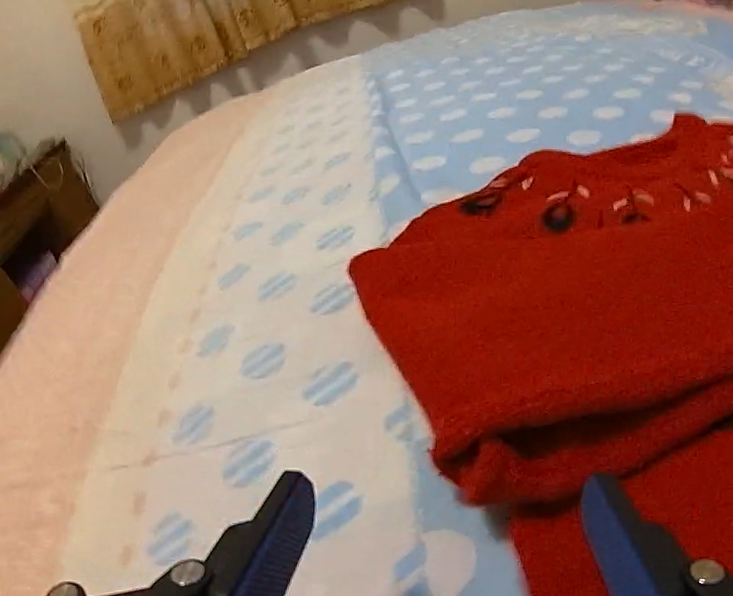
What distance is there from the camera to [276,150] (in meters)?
0.608

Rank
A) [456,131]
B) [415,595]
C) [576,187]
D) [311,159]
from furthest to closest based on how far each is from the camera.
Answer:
[311,159]
[456,131]
[576,187]
[415,595]

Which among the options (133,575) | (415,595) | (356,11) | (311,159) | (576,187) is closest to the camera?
(415,595)

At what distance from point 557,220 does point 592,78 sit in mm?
347

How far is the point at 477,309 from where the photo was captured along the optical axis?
21.3cm

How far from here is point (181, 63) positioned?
1.755 metres

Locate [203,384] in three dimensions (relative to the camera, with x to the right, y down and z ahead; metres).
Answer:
(-0.107, 0.053, 0.288)

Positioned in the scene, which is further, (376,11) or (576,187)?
(376,11)

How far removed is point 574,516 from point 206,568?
12.2 centimetres

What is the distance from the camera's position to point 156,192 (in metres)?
0.707

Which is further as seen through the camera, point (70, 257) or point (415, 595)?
point (70, 257)

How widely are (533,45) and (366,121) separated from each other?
1.219ft

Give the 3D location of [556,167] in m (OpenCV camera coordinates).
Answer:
(0.131, -0.096, 0.305)

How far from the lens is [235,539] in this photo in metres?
0.084

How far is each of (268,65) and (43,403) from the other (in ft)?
6.209

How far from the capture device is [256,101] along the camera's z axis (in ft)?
3.370

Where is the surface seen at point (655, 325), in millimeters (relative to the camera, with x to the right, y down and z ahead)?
(121, 9, 170)

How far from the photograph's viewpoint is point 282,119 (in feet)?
2.450

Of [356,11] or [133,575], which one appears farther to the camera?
[356,11]

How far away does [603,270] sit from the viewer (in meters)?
0.207

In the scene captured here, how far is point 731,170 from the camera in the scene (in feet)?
0.816

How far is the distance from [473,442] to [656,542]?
0.086 meters

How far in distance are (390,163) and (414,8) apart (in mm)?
1745
